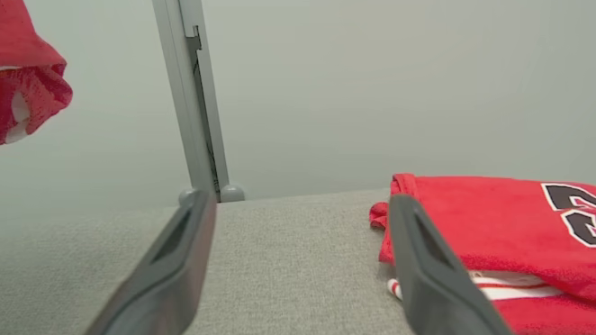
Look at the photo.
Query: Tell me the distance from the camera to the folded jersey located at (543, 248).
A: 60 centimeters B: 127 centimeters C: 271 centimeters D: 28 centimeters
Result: D
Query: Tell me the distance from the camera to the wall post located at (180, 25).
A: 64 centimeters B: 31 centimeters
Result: A
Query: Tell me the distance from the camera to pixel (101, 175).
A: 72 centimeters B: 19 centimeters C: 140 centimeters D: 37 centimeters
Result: A
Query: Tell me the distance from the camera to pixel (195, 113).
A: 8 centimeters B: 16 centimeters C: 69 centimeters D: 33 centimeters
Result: C
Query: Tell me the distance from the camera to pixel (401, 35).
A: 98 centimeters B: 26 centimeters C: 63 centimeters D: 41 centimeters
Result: C
